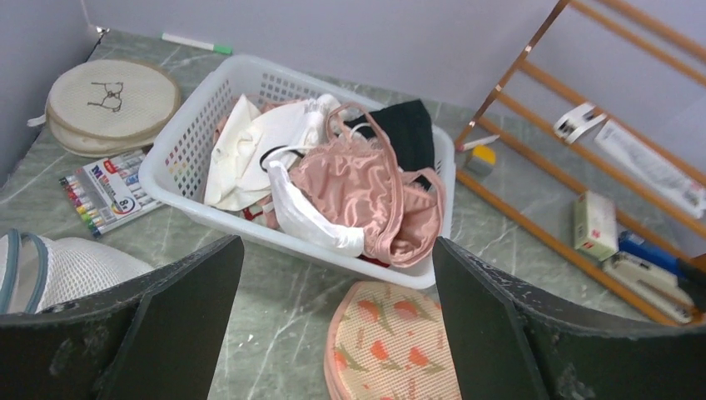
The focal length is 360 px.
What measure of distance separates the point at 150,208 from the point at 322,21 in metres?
0.414

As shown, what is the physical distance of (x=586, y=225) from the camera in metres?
0.596

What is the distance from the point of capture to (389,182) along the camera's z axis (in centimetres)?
47.0

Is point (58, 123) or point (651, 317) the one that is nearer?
point (58, 123)

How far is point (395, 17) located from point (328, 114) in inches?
10.44

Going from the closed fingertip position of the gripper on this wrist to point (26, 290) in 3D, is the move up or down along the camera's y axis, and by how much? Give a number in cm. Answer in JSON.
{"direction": "down", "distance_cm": 5.2}

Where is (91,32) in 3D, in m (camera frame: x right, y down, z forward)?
(-0.454, -0.297, 0.620)

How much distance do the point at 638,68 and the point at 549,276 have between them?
18.57 inches

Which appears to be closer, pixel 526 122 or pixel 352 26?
pixel 352 26

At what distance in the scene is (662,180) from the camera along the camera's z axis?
530 mm

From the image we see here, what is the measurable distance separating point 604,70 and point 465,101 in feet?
0.883

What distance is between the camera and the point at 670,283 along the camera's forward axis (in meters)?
0.552

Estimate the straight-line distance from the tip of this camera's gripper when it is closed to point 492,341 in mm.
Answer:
75

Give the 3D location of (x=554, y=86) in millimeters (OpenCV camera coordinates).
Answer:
(337, -193, 593)

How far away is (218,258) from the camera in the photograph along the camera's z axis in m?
0.124

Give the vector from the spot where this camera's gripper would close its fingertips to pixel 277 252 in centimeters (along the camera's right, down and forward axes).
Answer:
(-9.2, 4.9, 32.5)

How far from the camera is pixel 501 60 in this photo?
68.0 centimetres

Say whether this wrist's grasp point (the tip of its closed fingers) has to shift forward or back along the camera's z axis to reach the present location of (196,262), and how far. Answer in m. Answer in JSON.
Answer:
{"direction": "back", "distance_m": 0.039}

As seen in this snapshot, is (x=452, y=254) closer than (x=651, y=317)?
Yes

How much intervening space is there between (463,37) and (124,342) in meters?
0.701

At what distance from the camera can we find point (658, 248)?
23.40 inches

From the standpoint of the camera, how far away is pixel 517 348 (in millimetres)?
75

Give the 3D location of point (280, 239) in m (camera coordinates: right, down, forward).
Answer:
(-0.074, 0.038, 0.370)

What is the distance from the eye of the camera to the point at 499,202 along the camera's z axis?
60.7 centimetres

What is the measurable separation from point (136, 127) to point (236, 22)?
0.872 ft

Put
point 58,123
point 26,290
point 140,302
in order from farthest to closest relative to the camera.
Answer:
point 58,123
point 26,290
point 140,302

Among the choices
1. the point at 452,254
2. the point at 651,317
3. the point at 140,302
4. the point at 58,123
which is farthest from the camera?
the point at 651,317
